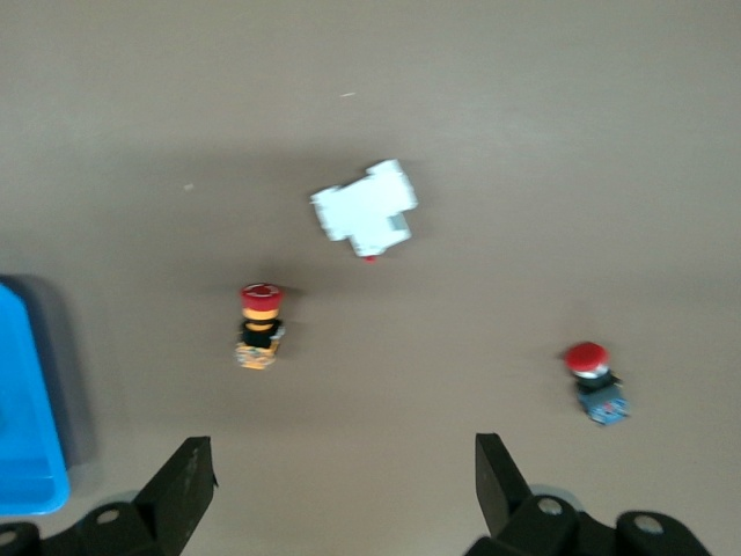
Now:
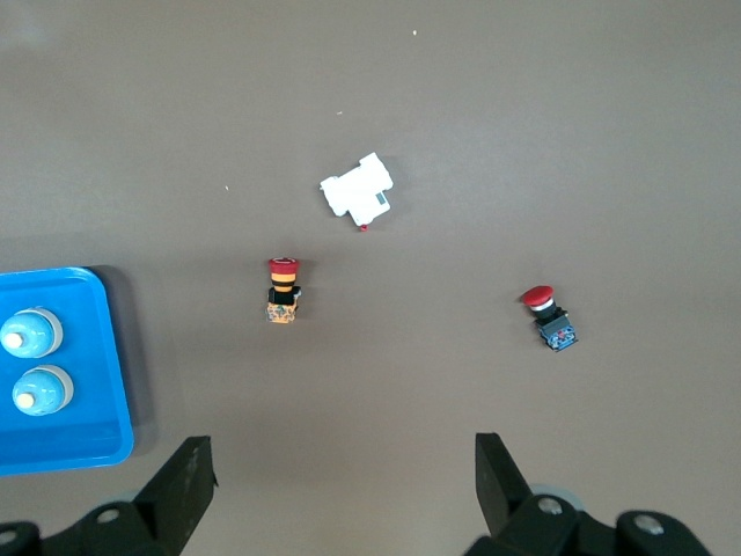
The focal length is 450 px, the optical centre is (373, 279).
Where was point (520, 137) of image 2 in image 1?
[591, 149]
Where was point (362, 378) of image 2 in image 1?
[354, 432]
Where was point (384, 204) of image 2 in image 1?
[397, 231]
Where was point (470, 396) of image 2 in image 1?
hidden
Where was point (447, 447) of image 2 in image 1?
[449, 514]
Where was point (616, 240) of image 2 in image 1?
[694, 293]
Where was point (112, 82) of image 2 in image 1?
[26, 23]
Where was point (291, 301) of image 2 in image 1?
[267, 344]
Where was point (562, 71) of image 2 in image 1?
[664, 60]
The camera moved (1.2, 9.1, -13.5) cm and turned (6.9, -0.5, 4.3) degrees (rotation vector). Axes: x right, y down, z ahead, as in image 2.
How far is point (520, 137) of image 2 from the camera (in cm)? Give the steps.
Same point in image 1: (591, 149)
Lens distortion: small
Without the rotation = (591, 149) rotated by (-6.9, 0.5, -4.3) degrees = (581, 190)
Disparity in x = 581 - 520 = 61 px
Pixels from centre = 581 - 373 = 208 px
Depth = (focal length * move right - pixels from centre * move ahead) / disparity = (450 * 1.2 - 208 * (-13.5)) / 61 = (540 - (-2808)) / 61 = 3348 / 61 = 54.9 cm
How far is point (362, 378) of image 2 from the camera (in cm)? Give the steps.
Same point in image 1: (354, 432)
Lens distortion: small
Without the rotation = (354, 432) rotated by (-6.9, 0.5, -4.3) degrees = (371, 496)
Disparity in y = 496 - 378 = 118 px
Pixels from centre = 496 - 279 = 217 px
Depth = (focal length * move down - pixels from centre * move ahead) / disparity = (450 * 9.1 - 217 * (-13.5)) / 118 = (4095 - (-2929.5)) / 118 = 7024.5 / 118 = 59.5 cm
